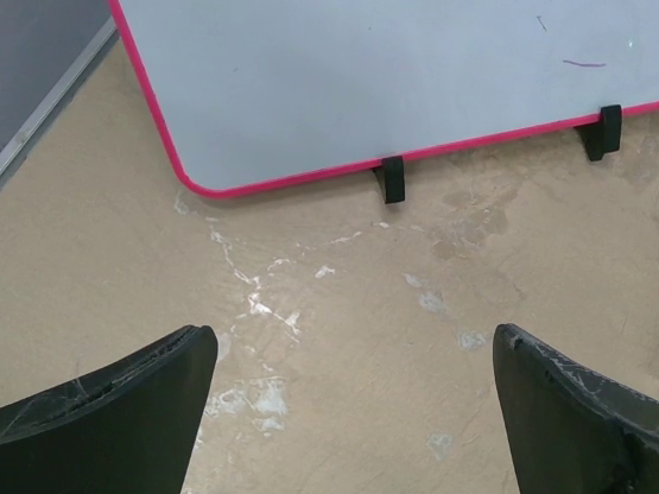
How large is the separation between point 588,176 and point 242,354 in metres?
0.270

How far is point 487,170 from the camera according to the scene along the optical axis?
0.354 m

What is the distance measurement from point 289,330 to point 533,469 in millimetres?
239

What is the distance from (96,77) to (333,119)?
18.7 centimetres

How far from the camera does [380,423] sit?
321 mm

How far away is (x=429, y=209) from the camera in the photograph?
13.77 inches

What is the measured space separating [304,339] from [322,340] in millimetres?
12

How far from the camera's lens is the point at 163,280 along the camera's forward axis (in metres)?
0.347

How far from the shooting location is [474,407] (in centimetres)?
32.0

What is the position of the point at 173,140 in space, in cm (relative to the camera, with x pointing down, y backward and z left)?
(-6.4, -31.5, 9.2)

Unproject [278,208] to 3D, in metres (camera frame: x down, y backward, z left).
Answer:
(-0.026, -0.354, 0.034)

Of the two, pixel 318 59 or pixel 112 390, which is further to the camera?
pixel 318 59

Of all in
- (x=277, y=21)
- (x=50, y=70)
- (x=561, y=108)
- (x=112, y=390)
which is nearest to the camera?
(x=112, y=390)

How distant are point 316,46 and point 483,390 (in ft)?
0.770

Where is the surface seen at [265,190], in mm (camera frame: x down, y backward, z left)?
(-39, -357, 43)

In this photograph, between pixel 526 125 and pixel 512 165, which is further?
pixel 512 165

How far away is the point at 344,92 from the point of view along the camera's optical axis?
0.305 meters

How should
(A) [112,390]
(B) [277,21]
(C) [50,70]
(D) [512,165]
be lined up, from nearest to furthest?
(A) [112,390] → (B) [277,21] → (D) [512,165] → (C) [50,70]

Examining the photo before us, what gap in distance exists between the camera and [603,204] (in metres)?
0.346

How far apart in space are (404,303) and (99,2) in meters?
0.323

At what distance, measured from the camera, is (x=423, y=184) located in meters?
0.354

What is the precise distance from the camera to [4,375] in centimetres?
33.8

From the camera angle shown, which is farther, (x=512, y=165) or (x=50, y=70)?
(x=50, y=70)
